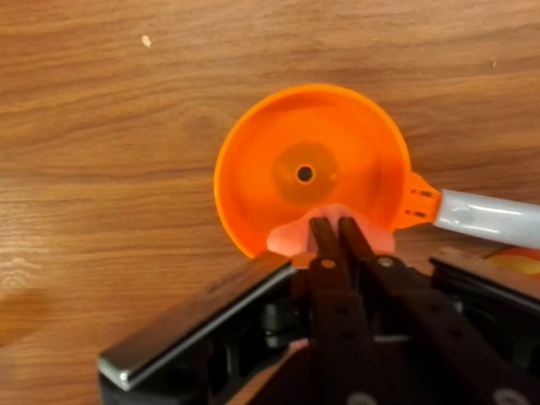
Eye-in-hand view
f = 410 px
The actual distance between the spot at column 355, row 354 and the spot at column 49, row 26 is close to 8.7 in.
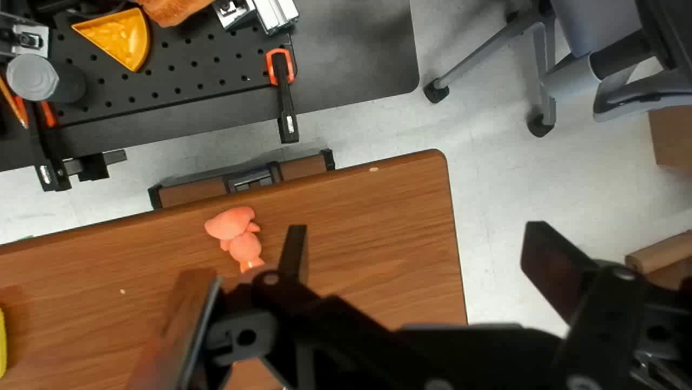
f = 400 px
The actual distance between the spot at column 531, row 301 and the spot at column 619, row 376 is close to 60.5 in.
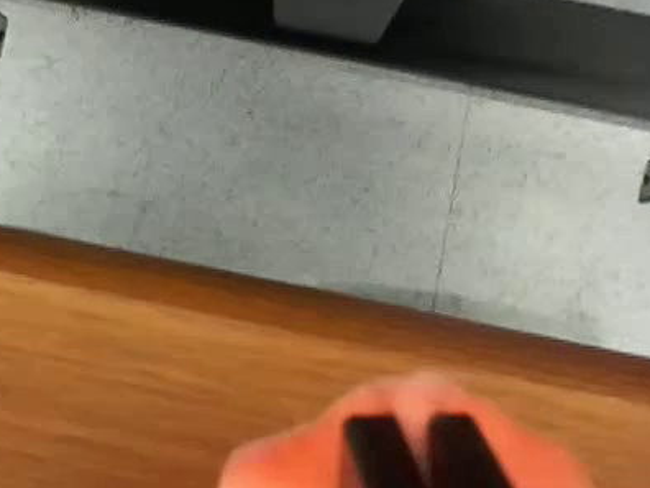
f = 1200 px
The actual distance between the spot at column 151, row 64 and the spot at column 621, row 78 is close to 14.4 in.
